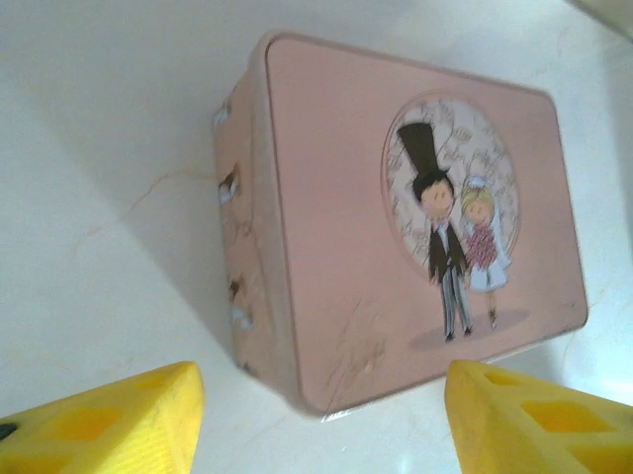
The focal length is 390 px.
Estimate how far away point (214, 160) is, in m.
0.24
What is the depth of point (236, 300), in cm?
22.8
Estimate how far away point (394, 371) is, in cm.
19.2
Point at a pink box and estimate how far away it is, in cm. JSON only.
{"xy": [401, 244], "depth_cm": 20.2}
